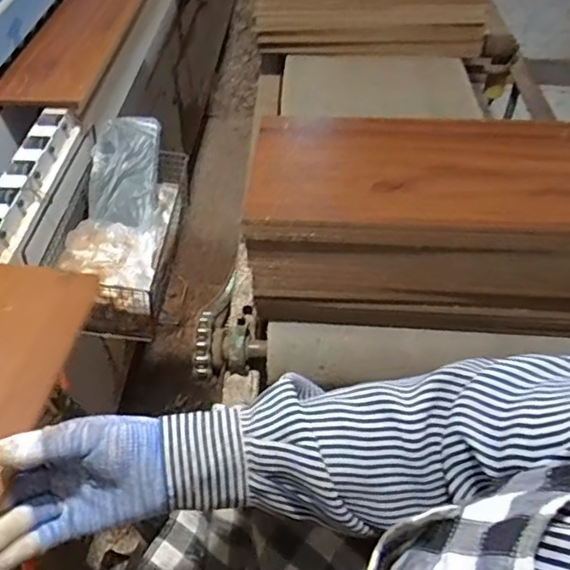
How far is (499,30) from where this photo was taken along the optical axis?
1.460m

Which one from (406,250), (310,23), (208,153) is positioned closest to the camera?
(406,250)

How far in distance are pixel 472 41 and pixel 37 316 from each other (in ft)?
4.437

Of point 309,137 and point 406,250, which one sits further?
point 309,137

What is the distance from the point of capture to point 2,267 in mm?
511

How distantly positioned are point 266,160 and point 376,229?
17.6 centimetres

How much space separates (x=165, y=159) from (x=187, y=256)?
1.087m

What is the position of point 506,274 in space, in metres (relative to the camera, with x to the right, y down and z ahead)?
(0.264, -0.013, 0.692)

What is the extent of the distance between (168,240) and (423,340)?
36.5 centimetres

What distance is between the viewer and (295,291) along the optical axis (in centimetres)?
73.1

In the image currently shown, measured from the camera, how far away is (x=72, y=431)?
38.2cm

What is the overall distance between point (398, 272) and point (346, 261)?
0.065 metres

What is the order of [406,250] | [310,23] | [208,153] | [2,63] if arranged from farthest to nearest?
[208,153] > [310,23] > [2,63] > [406,250]

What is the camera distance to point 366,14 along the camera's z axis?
134.7cm

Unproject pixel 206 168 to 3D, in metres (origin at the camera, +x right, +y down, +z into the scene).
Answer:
(-0.277, -0.412, 1.989)

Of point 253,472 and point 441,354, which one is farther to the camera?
point 441,354

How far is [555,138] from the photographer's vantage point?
0.784m

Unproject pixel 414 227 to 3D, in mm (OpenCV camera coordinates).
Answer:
(148, -66, 659)

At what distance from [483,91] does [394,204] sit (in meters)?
1.145

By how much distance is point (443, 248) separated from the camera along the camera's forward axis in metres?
0.672

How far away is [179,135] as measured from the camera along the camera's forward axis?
5.733ft

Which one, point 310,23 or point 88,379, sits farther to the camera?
point 310,23

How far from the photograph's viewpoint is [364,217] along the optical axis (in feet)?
2.160
